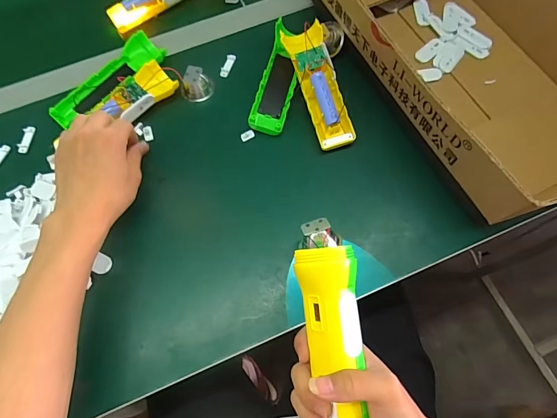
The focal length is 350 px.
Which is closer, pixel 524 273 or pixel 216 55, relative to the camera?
pixel 216 55

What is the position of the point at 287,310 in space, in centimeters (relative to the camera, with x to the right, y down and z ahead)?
(0.9, 10.5, 35.7)

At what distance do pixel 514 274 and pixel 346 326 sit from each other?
1117 mm

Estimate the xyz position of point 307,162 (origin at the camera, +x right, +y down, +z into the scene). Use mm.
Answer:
(35, -56, 417)

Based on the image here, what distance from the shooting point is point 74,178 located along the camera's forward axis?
326 millimetres

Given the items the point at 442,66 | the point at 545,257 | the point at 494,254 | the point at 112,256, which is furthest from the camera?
the point at 545,257

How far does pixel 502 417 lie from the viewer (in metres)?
0.937

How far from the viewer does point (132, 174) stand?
1.184ft

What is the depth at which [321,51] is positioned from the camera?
0.420 m

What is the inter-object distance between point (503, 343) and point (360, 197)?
91.2 centimetres

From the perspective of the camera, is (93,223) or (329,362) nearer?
(329,362)

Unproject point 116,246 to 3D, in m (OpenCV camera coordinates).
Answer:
(-0.180, 0.042, 0.386)

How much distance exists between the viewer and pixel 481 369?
40.20 inches

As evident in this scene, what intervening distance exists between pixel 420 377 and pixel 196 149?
0.425 meters

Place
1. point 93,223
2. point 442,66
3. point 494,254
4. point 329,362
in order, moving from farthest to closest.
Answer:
1. point 494,254
2. point 442,66
3. point 93,223
4. point 329,362

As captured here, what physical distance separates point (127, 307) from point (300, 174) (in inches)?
9.50

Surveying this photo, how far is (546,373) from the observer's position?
93.1 cm

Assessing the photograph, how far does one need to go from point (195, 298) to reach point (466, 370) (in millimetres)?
985

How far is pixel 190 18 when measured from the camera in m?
0.540

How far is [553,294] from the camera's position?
109.8 cm

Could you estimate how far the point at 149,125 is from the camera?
1.445ft

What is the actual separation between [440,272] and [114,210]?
104.2cm

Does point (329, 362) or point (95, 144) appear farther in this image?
point (95, 144)
